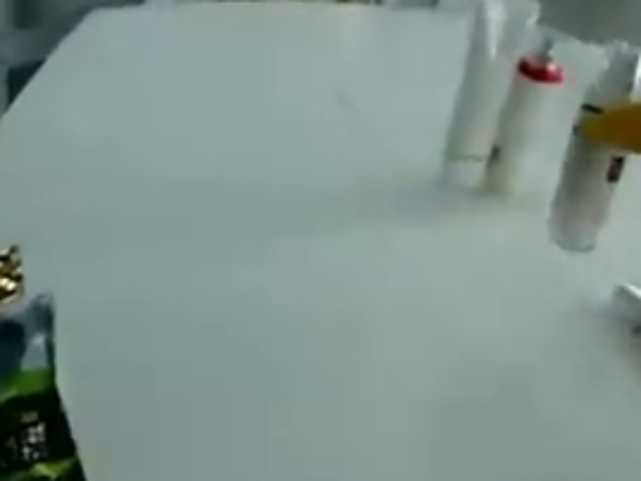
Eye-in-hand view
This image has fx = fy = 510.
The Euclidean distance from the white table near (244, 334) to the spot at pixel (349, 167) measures 0.220 metres.
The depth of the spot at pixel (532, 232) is 0.411 metres.
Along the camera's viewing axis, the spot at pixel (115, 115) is 0.532 metres out.
